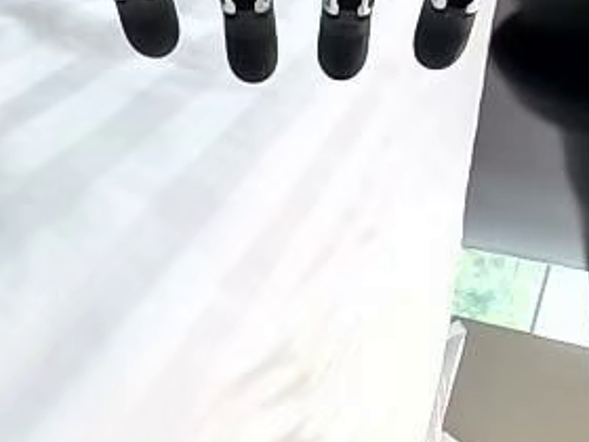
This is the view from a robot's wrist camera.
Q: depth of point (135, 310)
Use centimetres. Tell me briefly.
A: Approximately 23.6 cm.
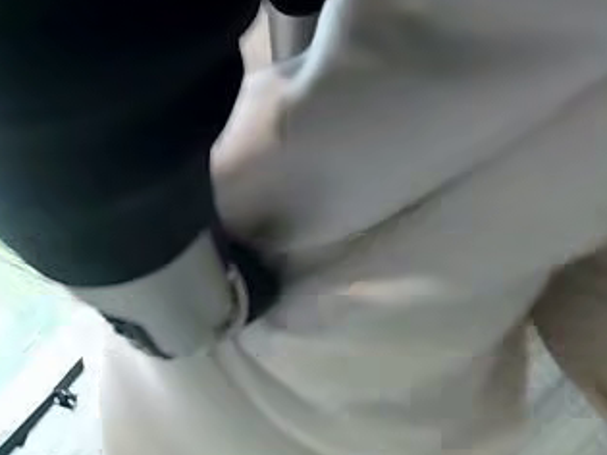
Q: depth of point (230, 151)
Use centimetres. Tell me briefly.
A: Approximately 12.3 cm.
